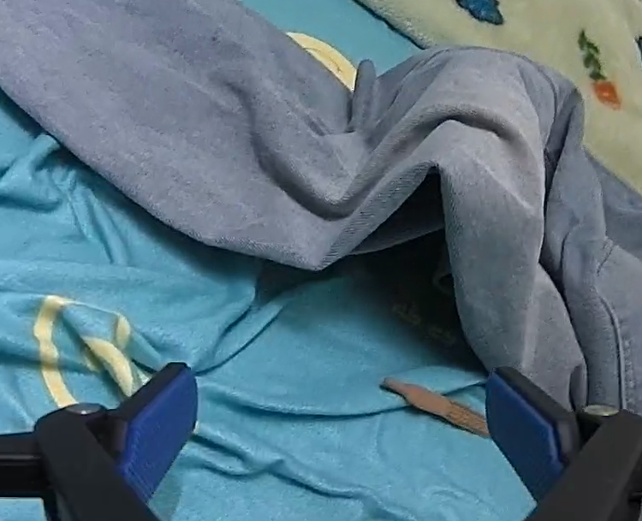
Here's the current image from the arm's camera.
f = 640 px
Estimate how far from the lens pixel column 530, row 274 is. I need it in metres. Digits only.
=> 0.259
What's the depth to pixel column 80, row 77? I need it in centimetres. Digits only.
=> 28.2
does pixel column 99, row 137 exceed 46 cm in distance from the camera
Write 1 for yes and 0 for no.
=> 0
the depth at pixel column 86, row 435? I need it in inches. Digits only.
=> 3.6
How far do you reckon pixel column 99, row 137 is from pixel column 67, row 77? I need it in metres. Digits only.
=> 0.040
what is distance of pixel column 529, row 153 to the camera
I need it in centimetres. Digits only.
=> 25.2
